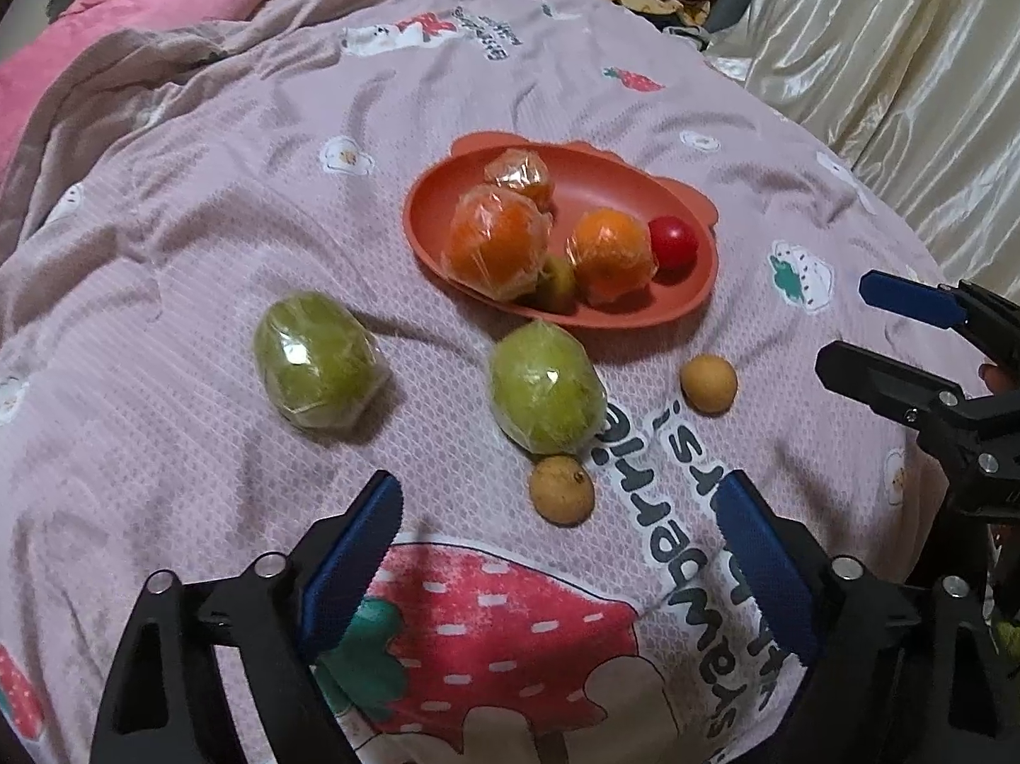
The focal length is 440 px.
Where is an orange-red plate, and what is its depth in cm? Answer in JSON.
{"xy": [590, 178], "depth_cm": 24.2}
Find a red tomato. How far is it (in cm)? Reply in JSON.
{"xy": [672, 239], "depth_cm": 20.2}
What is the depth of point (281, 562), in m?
0.065
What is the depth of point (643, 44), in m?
0.491
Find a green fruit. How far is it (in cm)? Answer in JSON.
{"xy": [547, 392], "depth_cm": 14.7}
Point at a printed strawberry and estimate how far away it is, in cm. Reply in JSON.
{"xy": [637, 83], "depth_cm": 37.2}
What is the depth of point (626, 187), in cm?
24.1
